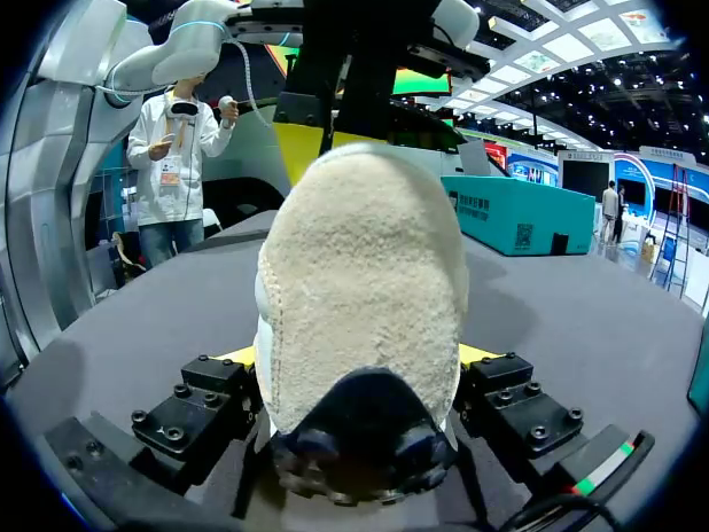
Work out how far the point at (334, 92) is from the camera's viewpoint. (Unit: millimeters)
82 mm
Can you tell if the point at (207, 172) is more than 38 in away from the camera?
yes
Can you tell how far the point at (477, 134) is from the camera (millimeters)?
5637 mm
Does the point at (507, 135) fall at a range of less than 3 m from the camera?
no
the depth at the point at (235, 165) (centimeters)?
232.7 cm
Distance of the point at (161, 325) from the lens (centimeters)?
17.4 cm
